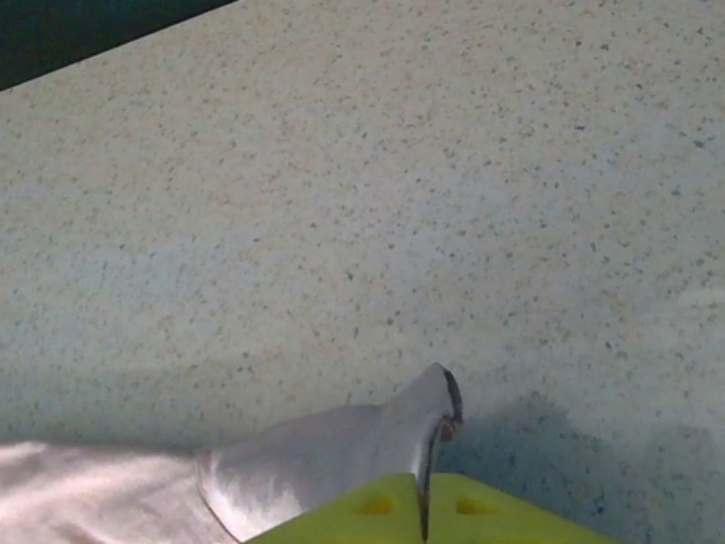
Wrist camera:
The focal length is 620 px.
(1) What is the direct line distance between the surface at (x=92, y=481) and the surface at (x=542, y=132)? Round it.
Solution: About 30cm.
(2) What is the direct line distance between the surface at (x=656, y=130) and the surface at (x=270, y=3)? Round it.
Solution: About 27cm.
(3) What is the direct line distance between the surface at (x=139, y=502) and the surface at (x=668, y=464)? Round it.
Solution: About 25cm.
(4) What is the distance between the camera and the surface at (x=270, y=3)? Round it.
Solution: About 43cm.
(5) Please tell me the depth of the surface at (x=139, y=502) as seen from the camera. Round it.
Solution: About 32cm.
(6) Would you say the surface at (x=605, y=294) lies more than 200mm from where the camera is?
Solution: Yes.
